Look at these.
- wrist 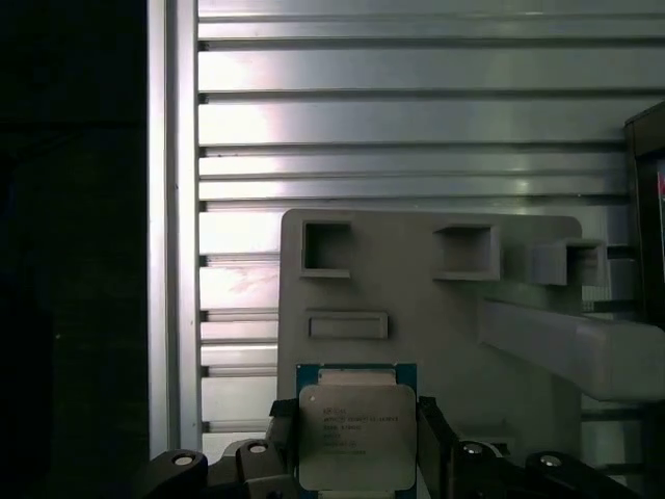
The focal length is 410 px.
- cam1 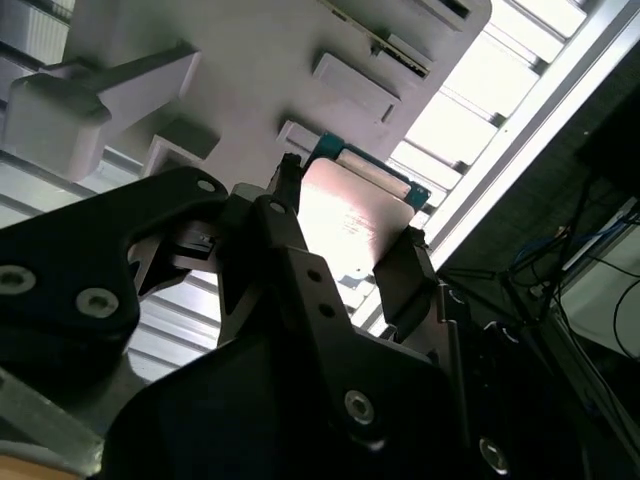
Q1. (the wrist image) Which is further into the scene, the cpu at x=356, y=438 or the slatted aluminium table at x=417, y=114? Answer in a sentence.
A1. Between the cpu at x=356, y=438 and the slatted aluminium table at x=417, y=114, the one lying at greater depth is the slatted aluminium table.

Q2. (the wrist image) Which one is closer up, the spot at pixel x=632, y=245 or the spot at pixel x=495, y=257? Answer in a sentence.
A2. Measured from the camera, the closer of the spot at pixel x=632, y=245 and the spot at pixel x=495, y=257 is the spot at pixel x=495, y=257.

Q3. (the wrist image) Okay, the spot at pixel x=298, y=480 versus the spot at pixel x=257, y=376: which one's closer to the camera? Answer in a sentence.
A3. Comparing the spot at pixel x=298, y=480 with the spot at pixel x=257, y=376, the nearer to the camera is the spot at pixel x=298, y=480.

